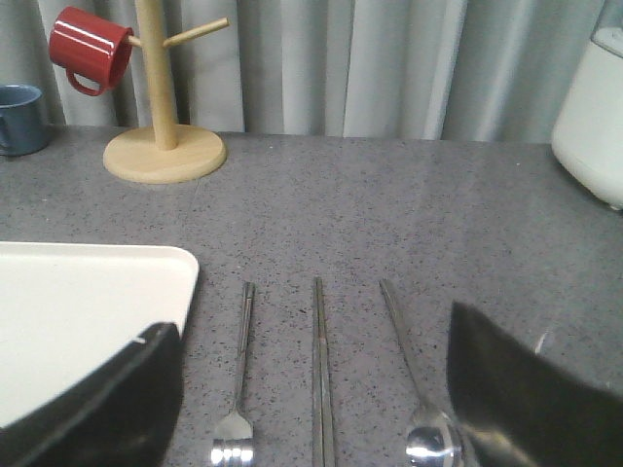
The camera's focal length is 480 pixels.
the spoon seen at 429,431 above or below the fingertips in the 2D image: below
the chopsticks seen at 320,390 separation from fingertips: 24 centimetres
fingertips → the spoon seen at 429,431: 24 centimetres
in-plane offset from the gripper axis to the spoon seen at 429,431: right 8 centimetres, down 17 centimetres
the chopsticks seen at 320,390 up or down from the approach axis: down
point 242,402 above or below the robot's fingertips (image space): below
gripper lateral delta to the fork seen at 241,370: left 5 centimetres
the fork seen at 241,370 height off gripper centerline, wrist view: down 15 centimetres
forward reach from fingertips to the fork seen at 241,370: 19 centimetres
